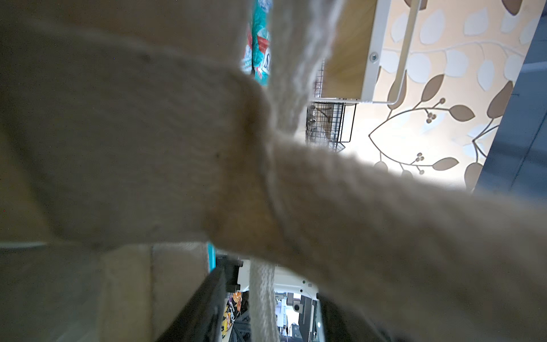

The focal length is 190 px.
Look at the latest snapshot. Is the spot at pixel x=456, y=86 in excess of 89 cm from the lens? no
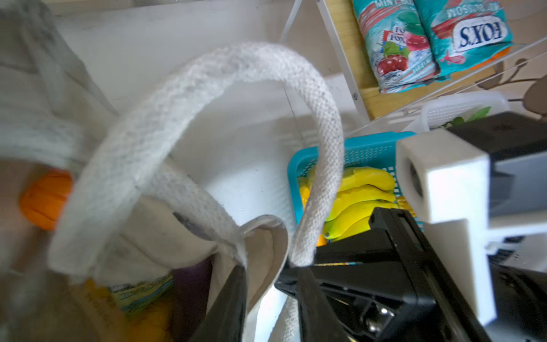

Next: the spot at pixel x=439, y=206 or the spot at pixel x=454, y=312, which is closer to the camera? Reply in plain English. The nearer one is the spot at pixel x=439, y=206.
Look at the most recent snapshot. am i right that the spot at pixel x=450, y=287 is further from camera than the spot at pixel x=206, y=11 no
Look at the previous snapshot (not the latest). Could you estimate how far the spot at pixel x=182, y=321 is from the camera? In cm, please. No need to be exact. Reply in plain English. Depth: 6 cm.
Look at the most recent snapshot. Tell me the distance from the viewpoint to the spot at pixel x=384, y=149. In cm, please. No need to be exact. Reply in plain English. Depth: 35 cm.
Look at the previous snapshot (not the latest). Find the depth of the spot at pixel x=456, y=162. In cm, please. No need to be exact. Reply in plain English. 67 cm, roughly.
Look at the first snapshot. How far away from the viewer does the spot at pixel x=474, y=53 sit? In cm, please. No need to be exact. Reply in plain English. The spot at pixel x=474, y=53 sits about 57 cm away.
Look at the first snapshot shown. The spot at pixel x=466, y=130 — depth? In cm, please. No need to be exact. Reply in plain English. I'd estimate 64 cm.
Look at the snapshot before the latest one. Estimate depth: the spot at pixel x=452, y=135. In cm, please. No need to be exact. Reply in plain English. Close to 64 cm.
